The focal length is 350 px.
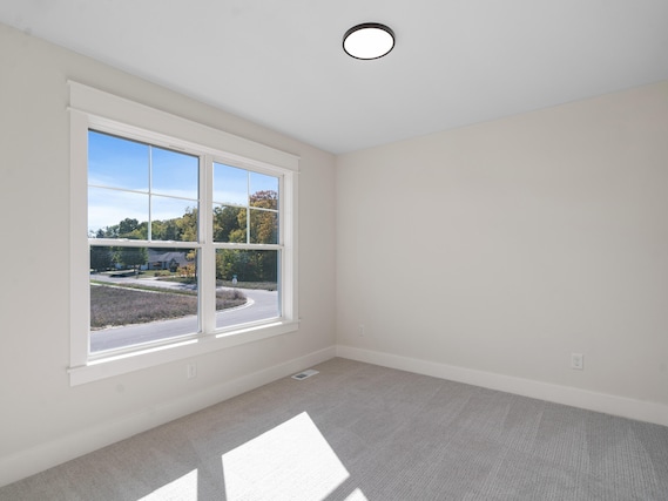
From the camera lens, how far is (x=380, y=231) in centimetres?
429

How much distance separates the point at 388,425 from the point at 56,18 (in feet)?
11.2

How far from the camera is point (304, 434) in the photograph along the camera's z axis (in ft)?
8.53

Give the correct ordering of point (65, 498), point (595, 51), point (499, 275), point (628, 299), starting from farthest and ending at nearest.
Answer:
point (499, 275)
point (628, 299)
point (595, 51)
point (65, 498)

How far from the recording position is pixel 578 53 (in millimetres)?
2332

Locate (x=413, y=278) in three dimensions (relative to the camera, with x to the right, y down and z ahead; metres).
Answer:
(0.91, 0.32, 4.02)

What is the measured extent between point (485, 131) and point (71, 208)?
356 centimetres

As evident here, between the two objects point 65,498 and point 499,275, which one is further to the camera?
point 499,275

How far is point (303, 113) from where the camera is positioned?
3.35 m

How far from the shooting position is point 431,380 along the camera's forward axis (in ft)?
12.1

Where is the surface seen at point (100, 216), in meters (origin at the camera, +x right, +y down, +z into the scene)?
(-1.69, -0.25, 2.59)

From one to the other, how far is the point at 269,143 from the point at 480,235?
2380 mm

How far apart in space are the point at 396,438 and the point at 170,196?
260cm

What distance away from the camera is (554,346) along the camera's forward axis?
124 inches

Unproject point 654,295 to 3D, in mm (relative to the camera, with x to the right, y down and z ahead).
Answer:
(2503, 348, 2736)

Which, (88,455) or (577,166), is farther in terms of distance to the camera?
(577,166)

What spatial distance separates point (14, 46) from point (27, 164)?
70cm

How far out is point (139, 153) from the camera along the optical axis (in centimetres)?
281

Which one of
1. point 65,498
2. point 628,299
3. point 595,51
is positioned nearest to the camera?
point 65,498

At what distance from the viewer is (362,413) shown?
2.94 meters

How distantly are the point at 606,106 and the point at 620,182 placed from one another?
648 millimetres

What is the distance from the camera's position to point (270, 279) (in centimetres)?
397
